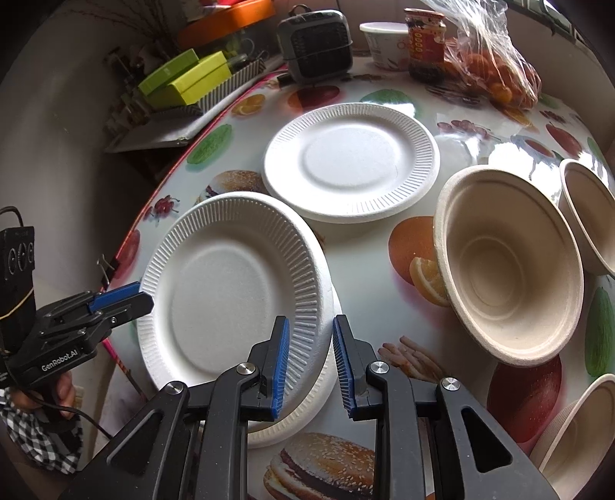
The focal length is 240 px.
Guess how far the spot at column 503, row 337 is from the lens.
10.9 centimetres
Locate a white ribbed paper plate with one point.
column 231, row 289
How far are the spot at column 481, row 367 and the spot at column 211, row 309 from each other?
19.9 centimetres
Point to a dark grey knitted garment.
dark grey knitted garment not found
